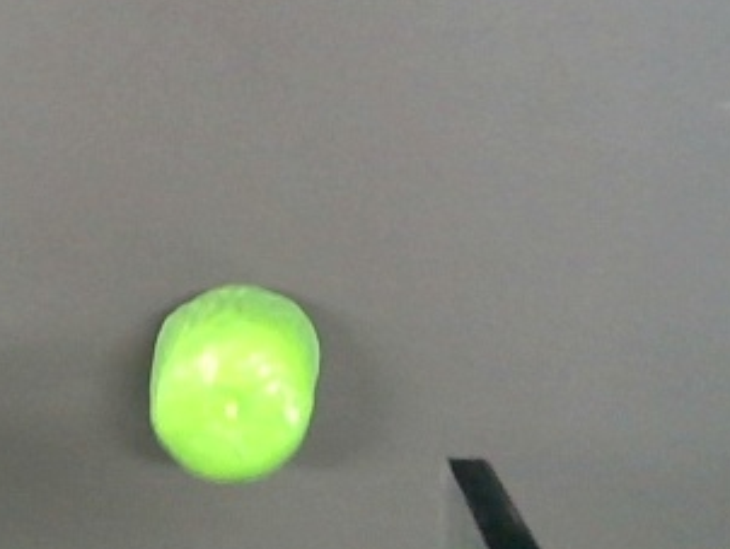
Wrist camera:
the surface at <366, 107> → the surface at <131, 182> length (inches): 4
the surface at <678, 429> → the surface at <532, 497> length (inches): 3
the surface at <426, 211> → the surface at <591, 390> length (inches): 4
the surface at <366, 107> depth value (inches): 16
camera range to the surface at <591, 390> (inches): 18
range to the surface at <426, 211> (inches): 17
